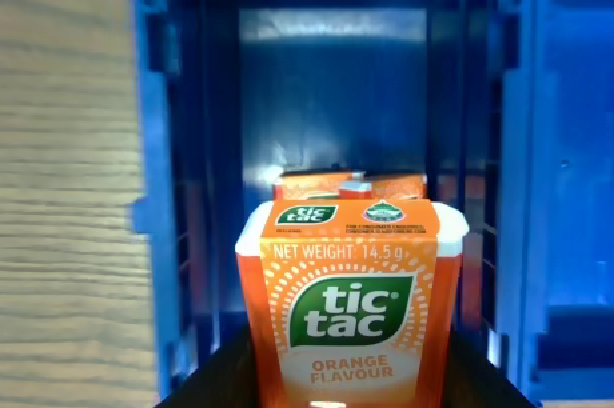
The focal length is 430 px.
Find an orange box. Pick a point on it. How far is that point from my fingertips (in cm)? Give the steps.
Where the fingertips would meet: pixel (342, 347), depth ~ 9.6 cm
Orange box: pixel (349, 262), depth ~ 7.2 cm
Ahead = object depth - fingertip depth = 7.2 - 9.6 = -2.4 cm
Right of the fingertips ~ 0.1 cm
Down from the fingertips ~ -2.3 cm
Straight-line distance = sqrt(ahead**2 + right**2 + down**2) = sqrt((-2.4)**2 + 0.1**2 + (-2.3)**2) = 3.3 cm
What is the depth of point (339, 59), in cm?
18.6
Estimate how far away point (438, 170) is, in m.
0.173
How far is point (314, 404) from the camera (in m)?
0.081
